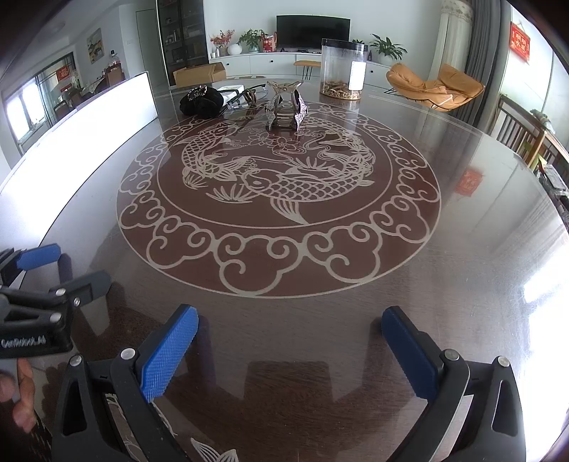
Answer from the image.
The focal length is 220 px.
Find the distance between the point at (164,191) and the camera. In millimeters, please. about 178 millimeters
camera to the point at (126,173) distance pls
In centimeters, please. about 20.5 centimeters
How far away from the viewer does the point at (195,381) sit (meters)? about 0.092 meters
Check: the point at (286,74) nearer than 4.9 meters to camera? yes
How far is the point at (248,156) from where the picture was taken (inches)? about 8.0 inches
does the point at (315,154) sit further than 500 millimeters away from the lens no
